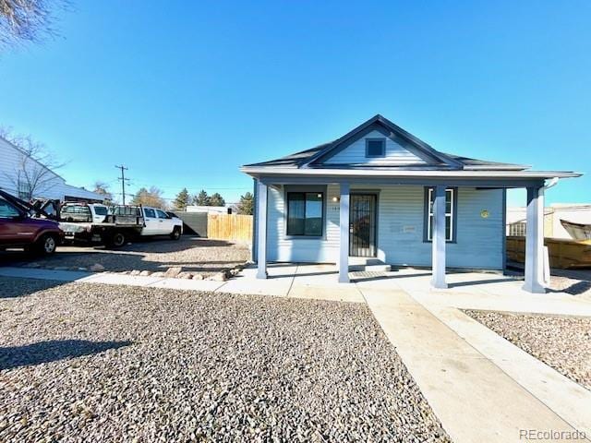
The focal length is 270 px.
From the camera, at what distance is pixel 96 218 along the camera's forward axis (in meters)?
11.1

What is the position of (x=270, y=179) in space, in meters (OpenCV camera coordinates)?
(-0.66, -1.09, 7.05)

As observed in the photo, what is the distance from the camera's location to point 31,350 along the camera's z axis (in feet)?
10.2

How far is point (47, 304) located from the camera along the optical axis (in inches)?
185

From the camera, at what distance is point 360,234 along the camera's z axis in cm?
948

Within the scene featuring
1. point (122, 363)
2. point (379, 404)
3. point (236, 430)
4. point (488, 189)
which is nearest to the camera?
point (236, 430)

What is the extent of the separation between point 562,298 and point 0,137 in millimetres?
28192

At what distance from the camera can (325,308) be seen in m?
5.02

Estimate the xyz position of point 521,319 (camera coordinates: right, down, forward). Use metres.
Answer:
(3.94, 1.72, 4.75)

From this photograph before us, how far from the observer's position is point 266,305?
16.6 ft

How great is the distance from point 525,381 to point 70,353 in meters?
4.92

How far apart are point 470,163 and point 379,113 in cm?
357

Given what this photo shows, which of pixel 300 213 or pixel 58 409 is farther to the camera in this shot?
pixel 300 213

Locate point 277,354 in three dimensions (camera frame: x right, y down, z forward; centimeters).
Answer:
(-21, 157, 321)

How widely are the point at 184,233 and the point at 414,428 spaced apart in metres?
20.4

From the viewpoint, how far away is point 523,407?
239 cm

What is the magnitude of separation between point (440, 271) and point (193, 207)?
44.6 metres

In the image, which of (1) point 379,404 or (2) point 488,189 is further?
(2) point 488,189

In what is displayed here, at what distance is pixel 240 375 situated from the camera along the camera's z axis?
2.74 meters

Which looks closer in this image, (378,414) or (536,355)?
(378,414)

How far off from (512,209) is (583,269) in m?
15.8

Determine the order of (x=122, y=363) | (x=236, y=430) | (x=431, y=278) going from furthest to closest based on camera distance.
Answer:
(x=431, y=278) > (x=122, y=363) > (x=236, y=430)

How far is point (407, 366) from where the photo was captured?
305 cm
